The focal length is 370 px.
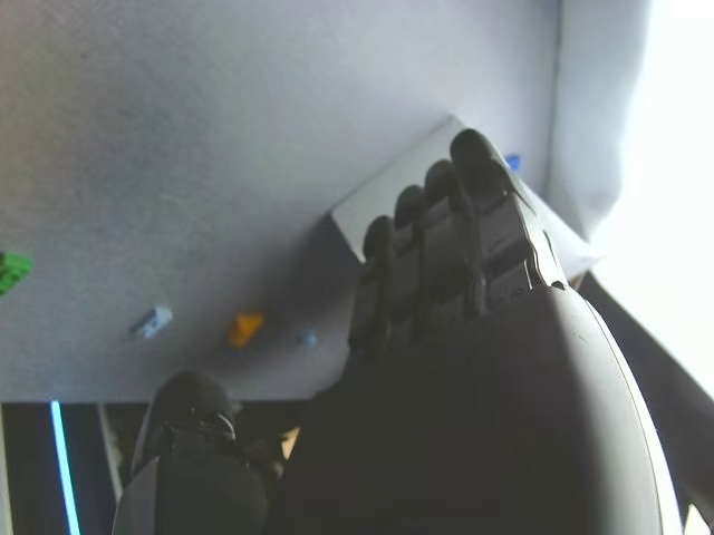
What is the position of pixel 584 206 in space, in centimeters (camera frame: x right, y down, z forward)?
(26.1, -10.1, 47.5)

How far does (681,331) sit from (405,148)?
0.443 m

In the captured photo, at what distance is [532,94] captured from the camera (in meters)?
0.352

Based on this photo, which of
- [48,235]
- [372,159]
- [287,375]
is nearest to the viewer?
[48,235]

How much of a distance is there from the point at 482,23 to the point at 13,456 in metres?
0.747

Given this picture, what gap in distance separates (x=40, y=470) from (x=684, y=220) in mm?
855

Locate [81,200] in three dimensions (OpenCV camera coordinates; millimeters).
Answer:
(-180, -51, 219)

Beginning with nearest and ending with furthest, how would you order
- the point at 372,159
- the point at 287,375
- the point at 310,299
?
the point at 372,159, the point at 310,299, the point at 287,375

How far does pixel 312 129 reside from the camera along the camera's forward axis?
0.262 metres

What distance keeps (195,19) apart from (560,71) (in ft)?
1.037

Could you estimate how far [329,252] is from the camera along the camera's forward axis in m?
0.396

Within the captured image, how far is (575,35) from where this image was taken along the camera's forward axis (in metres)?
0.300

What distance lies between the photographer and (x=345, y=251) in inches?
16.09

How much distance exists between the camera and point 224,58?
0.197m

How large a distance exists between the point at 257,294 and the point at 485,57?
0.306 m

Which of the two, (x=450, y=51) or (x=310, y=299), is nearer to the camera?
(x=450, y=51)

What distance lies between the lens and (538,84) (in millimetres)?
345

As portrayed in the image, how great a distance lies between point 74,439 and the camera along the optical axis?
0.573 m

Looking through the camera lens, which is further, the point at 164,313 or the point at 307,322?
the point at 307,322

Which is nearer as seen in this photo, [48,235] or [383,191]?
[48,235]

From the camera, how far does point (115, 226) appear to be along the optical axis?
0.803ft

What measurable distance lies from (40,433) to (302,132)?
0.613 metres

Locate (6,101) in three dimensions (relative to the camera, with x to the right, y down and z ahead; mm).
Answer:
(-173, -84, 163)
